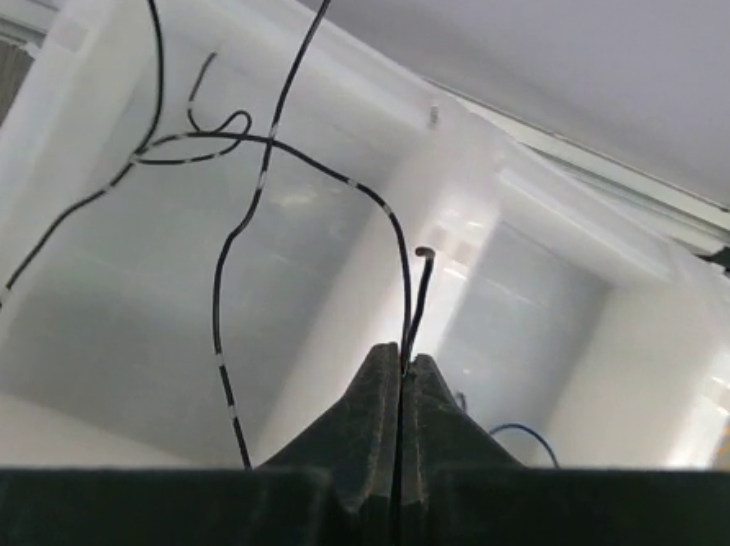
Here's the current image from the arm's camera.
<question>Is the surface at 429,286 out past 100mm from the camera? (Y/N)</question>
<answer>Y</answer>
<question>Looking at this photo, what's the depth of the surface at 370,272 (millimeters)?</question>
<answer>229mm</answer>
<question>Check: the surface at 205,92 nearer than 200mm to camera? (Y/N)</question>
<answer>N</answer>
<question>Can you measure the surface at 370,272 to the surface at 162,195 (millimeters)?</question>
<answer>84mm</answer>
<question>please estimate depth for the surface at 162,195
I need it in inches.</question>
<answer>9.7in</answer>
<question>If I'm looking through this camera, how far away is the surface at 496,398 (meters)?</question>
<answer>0.285m</answer>
